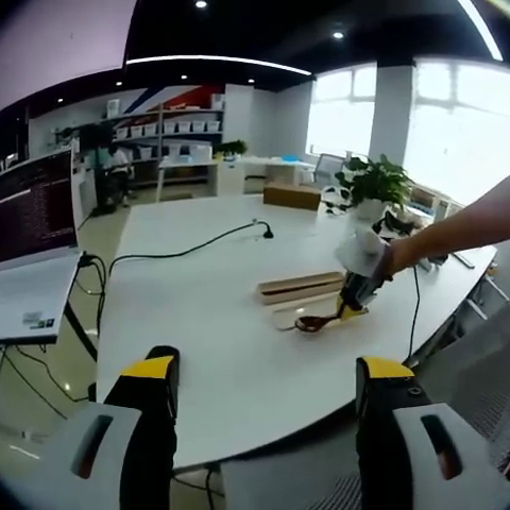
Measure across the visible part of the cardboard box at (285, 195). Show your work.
Actual size ≈ 30.7 cm
Opposite edges: (263, 192), (320, 200)
Size in pixels = √((320 - 263)² + (200 - 192)²) = 58 px
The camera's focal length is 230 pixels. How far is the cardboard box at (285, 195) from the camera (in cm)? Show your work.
Distance from the camera = focal length × actual size / size in pixels = 230 × 30.7 / 58 = 121.7 cm
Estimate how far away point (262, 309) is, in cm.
48.4
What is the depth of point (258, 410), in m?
0.282
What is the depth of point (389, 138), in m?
2.538
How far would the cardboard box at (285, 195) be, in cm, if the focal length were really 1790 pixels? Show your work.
Distance from the camera = focal length × actual size / size in pixels = 1790 × 30.7 / 58 = 947.5 cm
